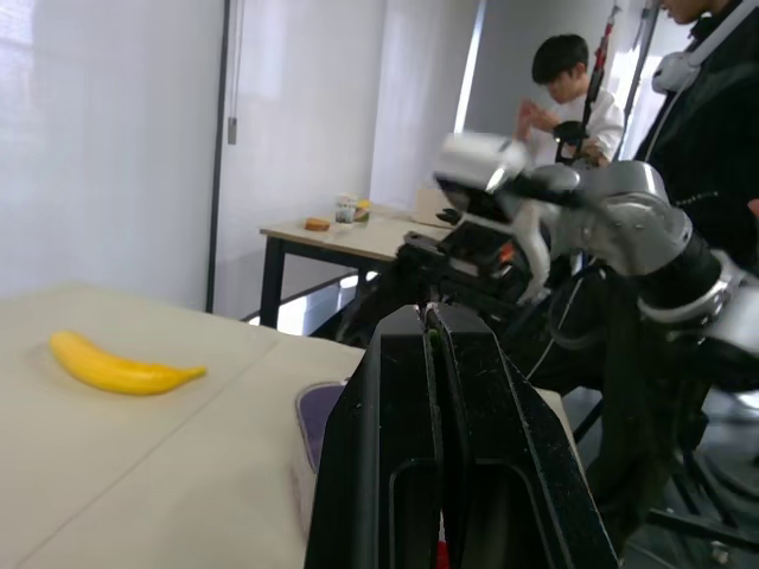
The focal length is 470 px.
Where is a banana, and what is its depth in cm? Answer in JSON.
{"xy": [90, 364], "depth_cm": 48.6}
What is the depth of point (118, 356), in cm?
50.3
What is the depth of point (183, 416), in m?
0.465
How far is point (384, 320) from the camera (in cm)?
8.1
